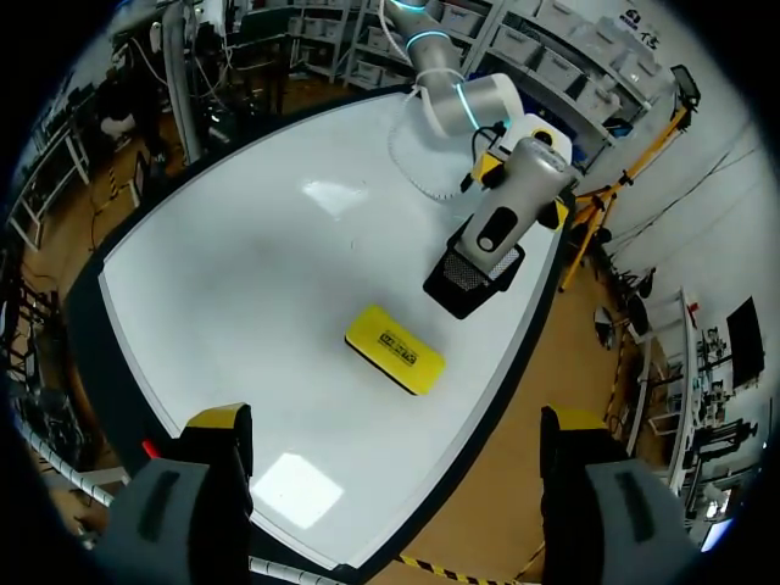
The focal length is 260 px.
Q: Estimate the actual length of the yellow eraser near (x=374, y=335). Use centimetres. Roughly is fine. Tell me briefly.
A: It comes to about 11 cm.
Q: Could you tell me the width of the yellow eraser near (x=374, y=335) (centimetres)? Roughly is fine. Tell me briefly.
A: 5 cm or so.
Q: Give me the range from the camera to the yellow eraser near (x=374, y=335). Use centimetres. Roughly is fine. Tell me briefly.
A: Maybe 27 cm.
